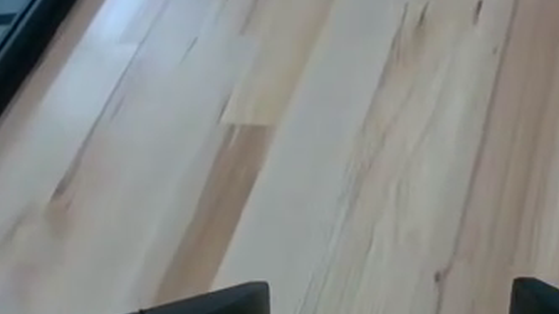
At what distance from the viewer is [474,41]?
0.244 m

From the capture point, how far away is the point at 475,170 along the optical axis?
8.20 inches

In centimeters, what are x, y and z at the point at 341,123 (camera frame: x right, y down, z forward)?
(2.9, -1.5, 25.3)

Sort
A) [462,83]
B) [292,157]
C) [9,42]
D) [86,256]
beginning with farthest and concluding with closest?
[9,42] → [86,256] → [292,157] → [462,83]

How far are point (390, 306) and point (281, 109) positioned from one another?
120 millimetres

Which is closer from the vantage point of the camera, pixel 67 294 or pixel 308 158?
pixel 308 158

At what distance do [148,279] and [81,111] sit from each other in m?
0.144

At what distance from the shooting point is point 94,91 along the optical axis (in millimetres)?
361

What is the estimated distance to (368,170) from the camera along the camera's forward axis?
0.232m

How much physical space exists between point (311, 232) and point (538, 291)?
14.1cm

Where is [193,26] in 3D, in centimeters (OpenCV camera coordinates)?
(-5.1, -7.9, 35.0)

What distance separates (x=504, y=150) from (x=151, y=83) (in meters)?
0.213

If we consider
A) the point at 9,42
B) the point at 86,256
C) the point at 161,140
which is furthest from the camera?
the point at 9,42

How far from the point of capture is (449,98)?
233 millimetres

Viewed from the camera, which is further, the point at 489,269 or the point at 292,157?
the point at 292,157

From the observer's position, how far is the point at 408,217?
0.210 m

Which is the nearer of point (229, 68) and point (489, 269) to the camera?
point (489, 269)

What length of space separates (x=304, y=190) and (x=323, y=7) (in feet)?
0.378

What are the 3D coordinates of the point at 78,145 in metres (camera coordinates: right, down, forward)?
(-0.118, -0.006, 0.337)

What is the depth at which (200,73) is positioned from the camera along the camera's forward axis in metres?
0.322

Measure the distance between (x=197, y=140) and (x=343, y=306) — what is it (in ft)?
0.424

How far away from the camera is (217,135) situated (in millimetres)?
287

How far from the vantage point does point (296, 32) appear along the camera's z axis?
0.303 metres
